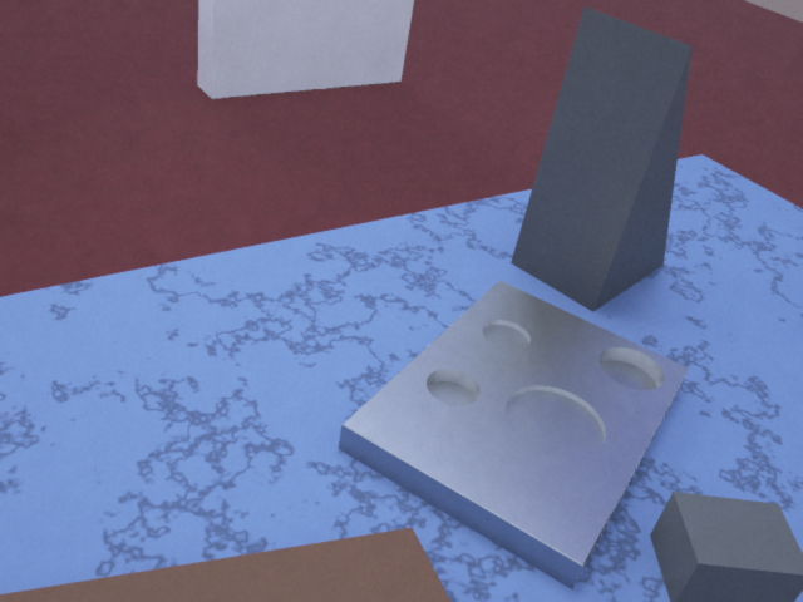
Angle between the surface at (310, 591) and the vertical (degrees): 78
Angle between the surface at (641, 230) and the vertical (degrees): 0
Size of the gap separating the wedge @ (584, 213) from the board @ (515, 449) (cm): 3.5
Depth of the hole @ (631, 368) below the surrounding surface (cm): 0.9
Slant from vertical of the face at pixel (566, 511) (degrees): 90
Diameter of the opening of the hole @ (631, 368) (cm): 3.4
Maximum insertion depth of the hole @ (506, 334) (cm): 0.3
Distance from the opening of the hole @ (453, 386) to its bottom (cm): 0.8
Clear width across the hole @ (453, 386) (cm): 2.6
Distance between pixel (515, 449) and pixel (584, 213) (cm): 17.0
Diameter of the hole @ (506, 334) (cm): 2.6
